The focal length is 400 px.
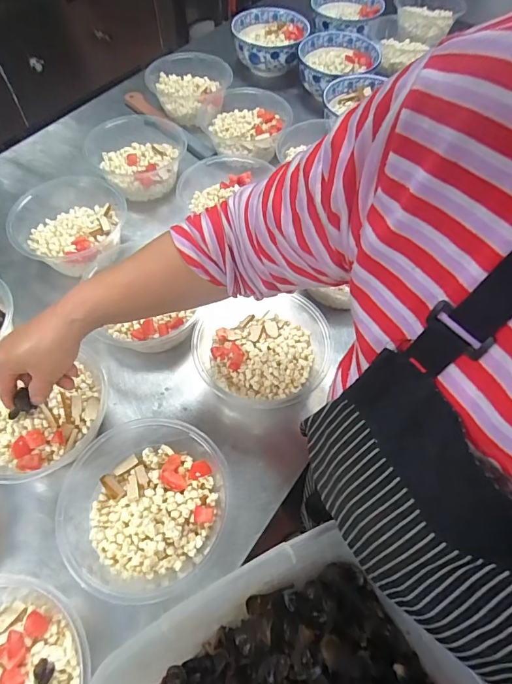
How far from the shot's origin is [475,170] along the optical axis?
189mm

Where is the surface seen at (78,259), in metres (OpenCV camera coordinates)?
(-0.252, -0.117, 0.574)

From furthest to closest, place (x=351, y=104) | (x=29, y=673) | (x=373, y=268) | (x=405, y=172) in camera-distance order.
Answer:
(x=351, y=104) > (x=29, y=673) > (x=373, y=268) > (x=405, y=172)

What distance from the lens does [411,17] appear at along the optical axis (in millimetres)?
986

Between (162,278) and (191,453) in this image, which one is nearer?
(162,278)

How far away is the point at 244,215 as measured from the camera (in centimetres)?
35.1

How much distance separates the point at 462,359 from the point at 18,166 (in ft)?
2.832

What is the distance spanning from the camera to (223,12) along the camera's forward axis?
231.0cm

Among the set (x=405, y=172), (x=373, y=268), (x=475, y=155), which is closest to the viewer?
(x=475, y=155)

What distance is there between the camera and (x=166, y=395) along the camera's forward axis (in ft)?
1.758

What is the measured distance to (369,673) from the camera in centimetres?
34.4

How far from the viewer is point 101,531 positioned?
0.415m

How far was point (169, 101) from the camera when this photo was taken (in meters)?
0.803

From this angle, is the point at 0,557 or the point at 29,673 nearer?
the point at 29,673

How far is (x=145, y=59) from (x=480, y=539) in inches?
92.02

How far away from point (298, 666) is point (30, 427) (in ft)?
1.196

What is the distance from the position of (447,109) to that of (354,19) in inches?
38.91

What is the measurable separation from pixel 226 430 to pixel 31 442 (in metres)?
0.223

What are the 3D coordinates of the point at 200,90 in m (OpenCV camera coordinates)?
(-0.116, -0.520, 0.838)

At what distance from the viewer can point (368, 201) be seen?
0.240m

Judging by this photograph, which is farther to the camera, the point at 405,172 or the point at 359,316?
the point at 359,316

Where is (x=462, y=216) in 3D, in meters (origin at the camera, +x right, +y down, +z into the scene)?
(0.100, -0.061, 0.196)

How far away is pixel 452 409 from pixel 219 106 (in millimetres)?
811
